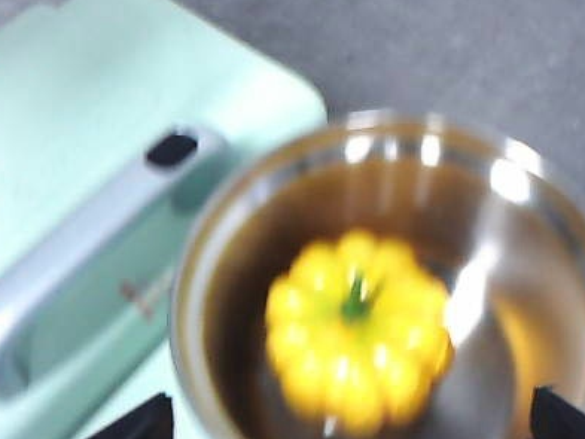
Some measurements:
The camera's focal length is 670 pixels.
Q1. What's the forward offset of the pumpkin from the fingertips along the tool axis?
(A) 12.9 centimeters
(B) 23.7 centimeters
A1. A

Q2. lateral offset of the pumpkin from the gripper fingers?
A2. Right by 0.2 centimeters

